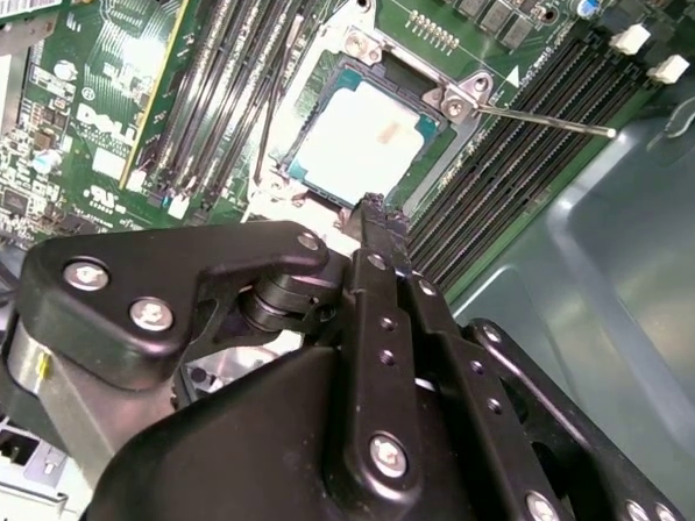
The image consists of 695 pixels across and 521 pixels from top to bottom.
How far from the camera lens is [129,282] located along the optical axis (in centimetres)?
7.3

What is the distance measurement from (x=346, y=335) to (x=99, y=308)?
0.044 meters

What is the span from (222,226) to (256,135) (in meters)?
0.110

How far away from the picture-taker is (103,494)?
0.168 feet

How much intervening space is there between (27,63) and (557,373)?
0.244 meters

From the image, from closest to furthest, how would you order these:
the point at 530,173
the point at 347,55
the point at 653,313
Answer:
the point at 653,313 < the point at 347,55 < the point at 530,173

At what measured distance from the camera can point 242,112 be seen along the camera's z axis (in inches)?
7.63

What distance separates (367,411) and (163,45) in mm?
174

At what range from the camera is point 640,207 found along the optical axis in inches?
6.99

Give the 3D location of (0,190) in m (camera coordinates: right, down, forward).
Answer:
(-0.170, -0.035, 0.220)

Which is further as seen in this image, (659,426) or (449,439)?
(659,426)

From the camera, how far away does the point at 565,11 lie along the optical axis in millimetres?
172

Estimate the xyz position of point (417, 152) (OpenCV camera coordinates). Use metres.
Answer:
(0.030, -0.046, 0.198)

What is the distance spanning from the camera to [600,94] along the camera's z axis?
18.6 cm

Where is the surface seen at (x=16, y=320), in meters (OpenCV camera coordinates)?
(-0.053, 0.010, 0.071)

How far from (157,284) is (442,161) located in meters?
0.157

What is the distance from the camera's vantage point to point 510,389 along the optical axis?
0.107 meters

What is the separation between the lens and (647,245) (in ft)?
0.544

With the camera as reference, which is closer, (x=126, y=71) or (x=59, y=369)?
(x=59, y=369)

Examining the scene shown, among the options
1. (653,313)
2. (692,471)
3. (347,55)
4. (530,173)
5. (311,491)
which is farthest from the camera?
(530,173)

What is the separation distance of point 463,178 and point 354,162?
5.1 cm

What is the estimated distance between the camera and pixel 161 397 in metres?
0.070

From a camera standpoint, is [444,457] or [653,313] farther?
[653,313]
